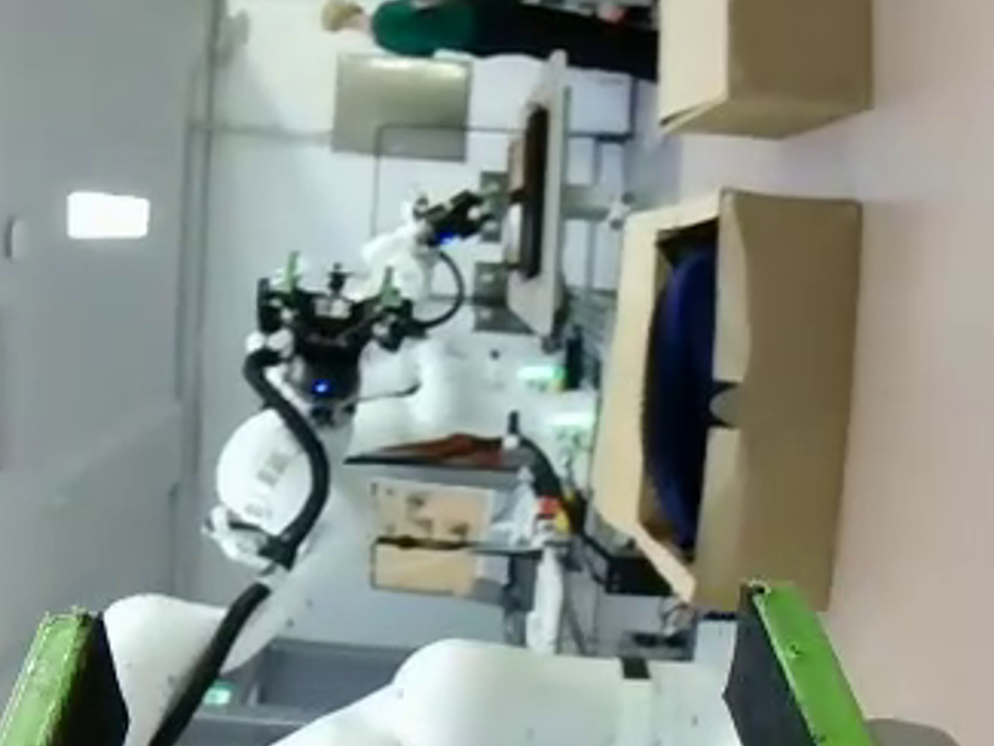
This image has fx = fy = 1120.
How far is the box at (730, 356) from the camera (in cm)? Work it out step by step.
Physical size ≈ 23.5 cm
Opposite edges: (704, 605), (747, 195)
Apparent size = √((747 - 704)² + (605 - 195)²) = 412 px
Depth = focal length · physical size / apparent size = 1120 · 23.5 / 412 = 63.9 cm
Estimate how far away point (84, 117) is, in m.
4.091
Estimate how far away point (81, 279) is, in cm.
413.0
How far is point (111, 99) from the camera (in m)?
4.385
